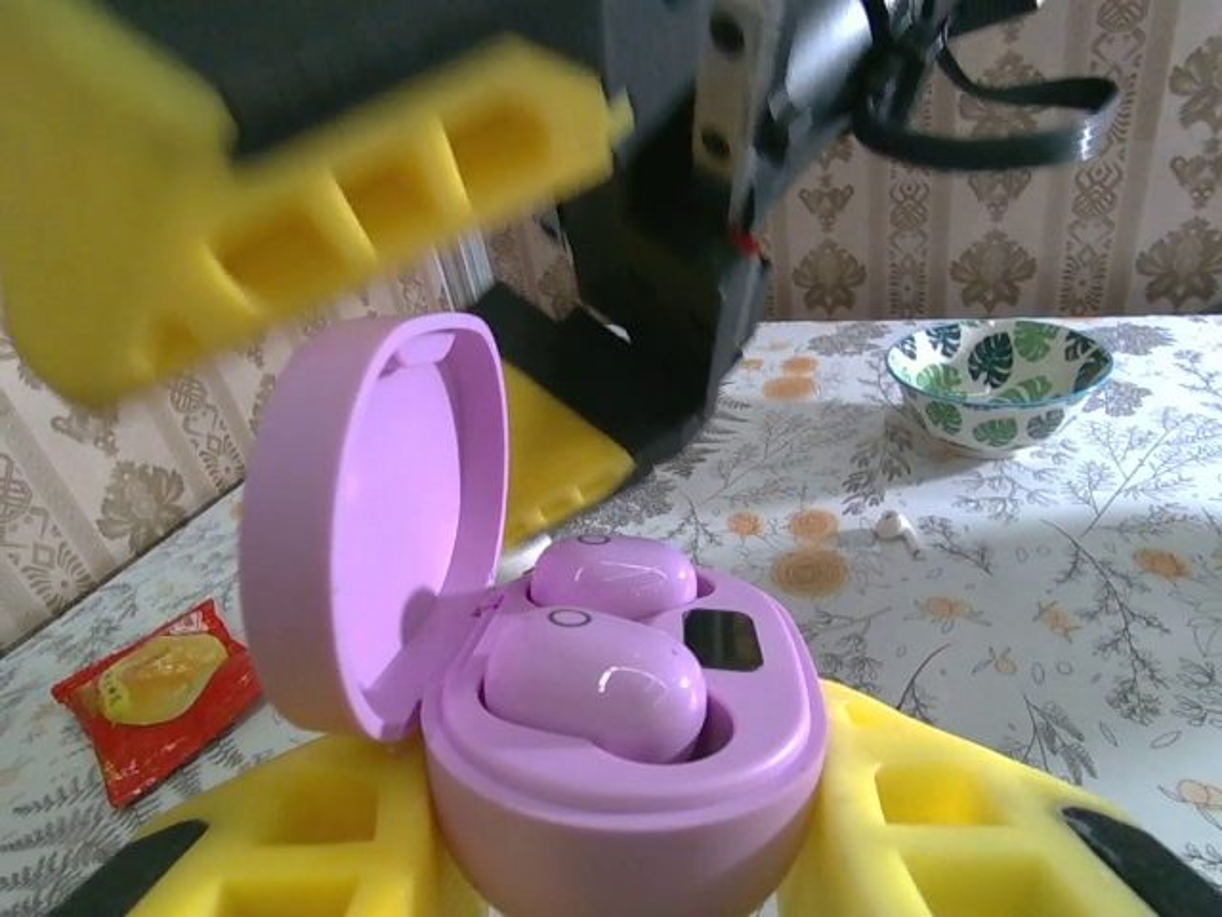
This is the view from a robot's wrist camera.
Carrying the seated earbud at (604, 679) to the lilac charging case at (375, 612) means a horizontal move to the left in the frame.
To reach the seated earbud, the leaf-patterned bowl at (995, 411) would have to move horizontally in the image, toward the left.
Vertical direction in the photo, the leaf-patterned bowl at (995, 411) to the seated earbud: down.
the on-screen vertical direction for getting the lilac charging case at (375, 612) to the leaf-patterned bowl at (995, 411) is up
